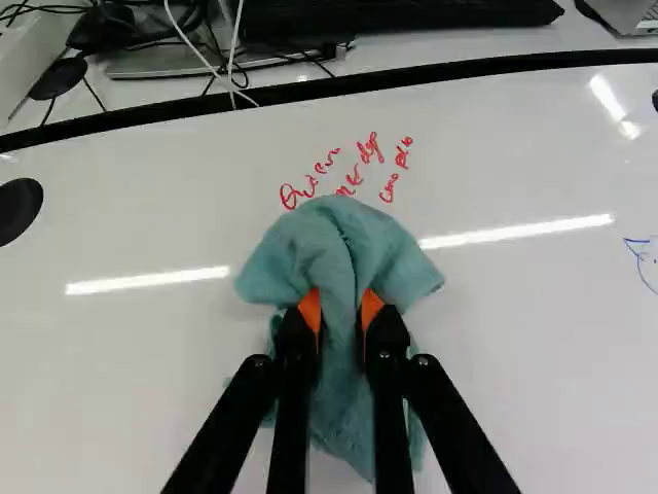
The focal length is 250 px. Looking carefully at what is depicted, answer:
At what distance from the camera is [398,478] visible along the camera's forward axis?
7.9 centimetres

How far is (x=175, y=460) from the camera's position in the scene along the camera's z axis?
0.575 ft

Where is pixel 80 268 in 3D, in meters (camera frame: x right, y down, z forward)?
(-0.246, 0.011, 0.229)

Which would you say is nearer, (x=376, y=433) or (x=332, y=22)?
(x=376, y=433)

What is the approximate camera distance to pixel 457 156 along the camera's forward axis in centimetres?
26.8

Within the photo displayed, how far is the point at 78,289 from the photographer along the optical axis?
22.2 centimetres

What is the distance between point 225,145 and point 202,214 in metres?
0.090

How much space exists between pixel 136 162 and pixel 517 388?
0.431 m

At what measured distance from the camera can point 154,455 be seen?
176 millimetres

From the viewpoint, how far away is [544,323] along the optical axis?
0.672 ft

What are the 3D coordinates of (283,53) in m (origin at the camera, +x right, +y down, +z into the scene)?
(-0.070, -0.260, 0.311)

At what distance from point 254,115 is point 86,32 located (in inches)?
10.95

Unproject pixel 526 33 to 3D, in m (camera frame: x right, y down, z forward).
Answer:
(0.267, -0.315, 0.334)

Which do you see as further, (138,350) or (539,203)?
(539,203)

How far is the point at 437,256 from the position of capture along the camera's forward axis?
22.8 cm

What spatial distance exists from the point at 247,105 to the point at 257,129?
5.9cm

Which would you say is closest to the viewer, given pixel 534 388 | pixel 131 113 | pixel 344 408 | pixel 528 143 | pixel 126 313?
pixel 344 408

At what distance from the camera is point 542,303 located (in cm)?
21.1

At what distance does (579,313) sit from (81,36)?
2.176 feet

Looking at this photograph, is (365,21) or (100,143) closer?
(100,143)

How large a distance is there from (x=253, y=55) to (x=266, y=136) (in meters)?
0.125

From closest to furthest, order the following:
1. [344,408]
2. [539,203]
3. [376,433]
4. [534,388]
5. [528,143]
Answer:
[376,433], [344,408], [534,388], [539,203], [528,143]

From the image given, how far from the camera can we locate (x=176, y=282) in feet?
0.732
